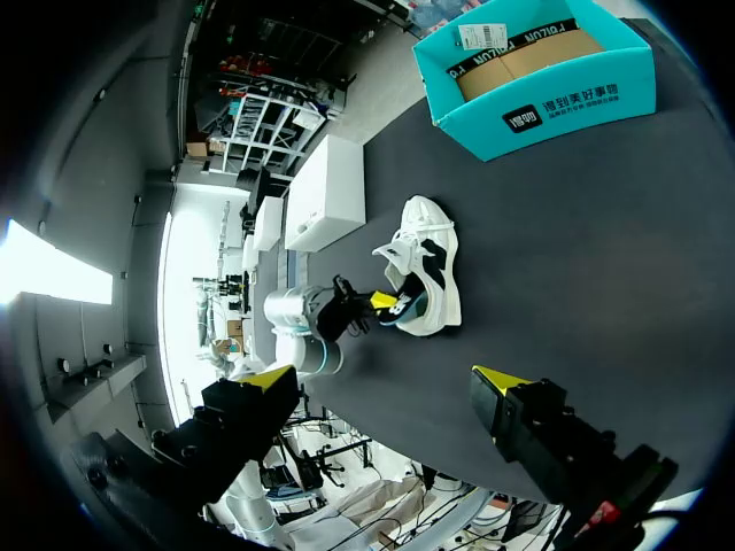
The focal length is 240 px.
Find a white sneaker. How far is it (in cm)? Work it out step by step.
Position in the image: (422, 249)
Opposite edges: (387, 276), (455, 255)
Apparent size = sqrt((455 - 387)**2 + (276 - 255)**2) = 71 px
Real size ~ 13.9 cm
Distance from the camera = focal length * real size / apparent size = 240 * 13.9 / 71 = 47.0 cm
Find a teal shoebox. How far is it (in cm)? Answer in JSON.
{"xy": [476, 125], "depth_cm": 30.2}
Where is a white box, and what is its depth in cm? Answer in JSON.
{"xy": [325, 209], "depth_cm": 62.2}
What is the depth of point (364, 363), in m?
0.694
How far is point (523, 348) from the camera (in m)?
0.345
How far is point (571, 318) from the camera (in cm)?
28.4
